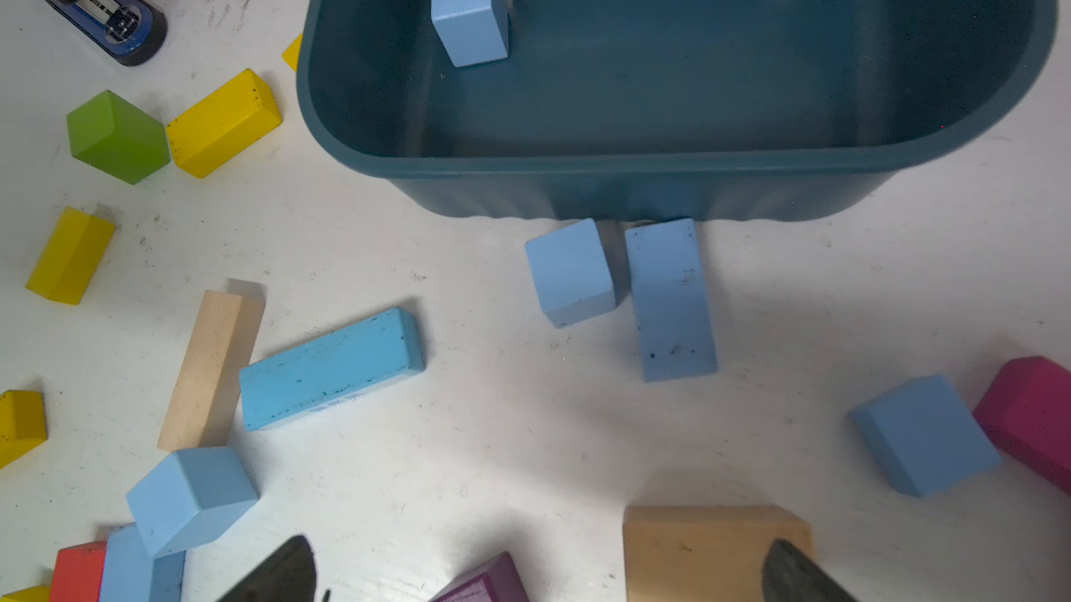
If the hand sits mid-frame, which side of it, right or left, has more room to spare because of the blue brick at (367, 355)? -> Right.
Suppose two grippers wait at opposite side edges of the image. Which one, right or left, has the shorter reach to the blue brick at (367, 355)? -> Left.
